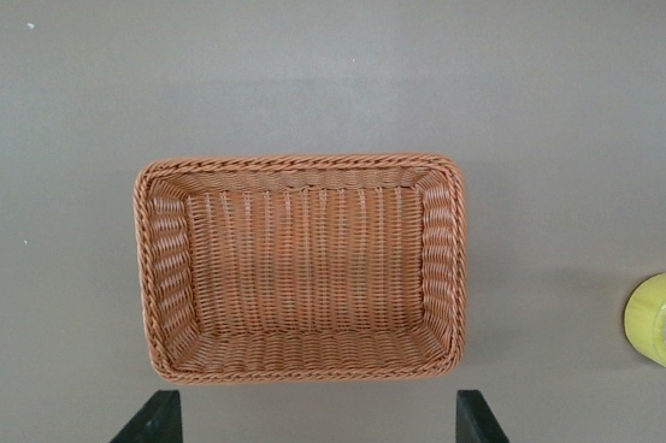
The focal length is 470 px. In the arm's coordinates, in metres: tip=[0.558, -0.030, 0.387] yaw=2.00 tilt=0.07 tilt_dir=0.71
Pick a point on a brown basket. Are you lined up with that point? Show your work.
Brown basket: pixel (295, 266)
Spot straight below the gripper: (334, 227)
Offset right in the picture ≈ -0.047 m
Offset up in the picture ≈ -0.045 m
Picture right, in the arm's axes = (cos(yaw), sin(yaw)) = (cos(2.00), sin(2.00)) = (-0.416, 0.909)
Picture up, in the arm's axes = (-sin(yaw), cos(yaw)) = (-0.909, -0.416)
Move = offset right × picture right + offset up × picture up = -0.047 × (-0.416, 0.909) + (-0.045) × (-0.909, -0.416) = (0.060, -0.024) m
Target = tip + move = (0.558, -0.030) + (0.060, -0.024) = (0.618, -0.054) m
Length of the move = √(0.060² + (-0.024)²) = 0.065 m
Lined up (within 0.02 m)? 0.065 ≥ 0.02, so no
